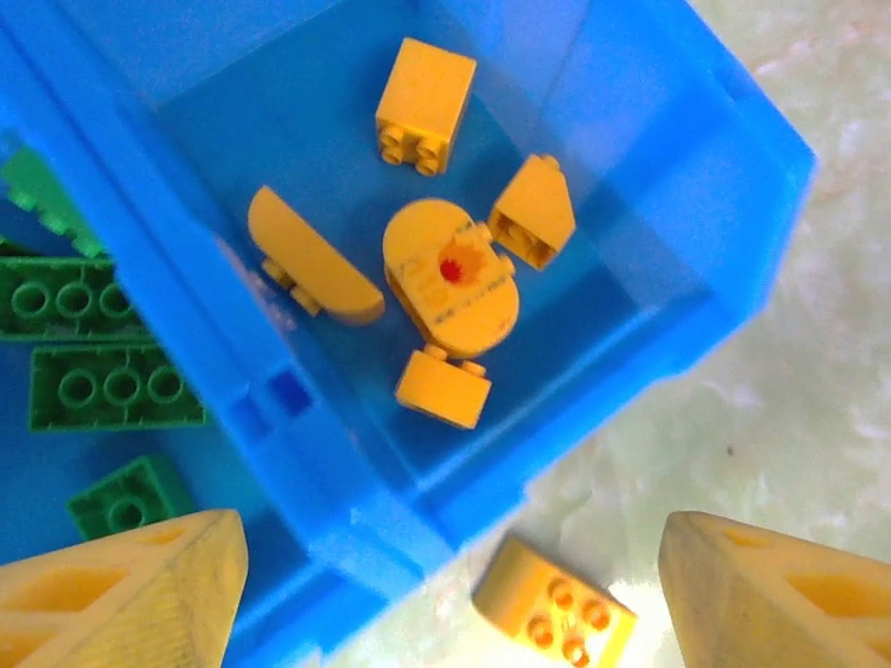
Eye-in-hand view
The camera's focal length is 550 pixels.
Q: Suppose the frame gets spun around a half turn. Would the orange lego seen at [422, 105] then be to the left or right of the long green lego seen at [106, 386]?
A: left
Q: Were the wrist camera rolled upside down about its lens axis, would the orange lego seen at [422, 105] show up to the right or left of the long green lego seen at [106, 386]?
A: left
Q: If the photo were a map with north at the top, would the orange lego seen at [422, 105] be north of the long green lego seen at [106, 386]?
A: yes
Q: Taking the top-left corner as the origin, which would have the maximum y pixel coordinate, the orange lego seen at [422, 105] or the long green lego seen at [106, 386]?
A: the long green lego
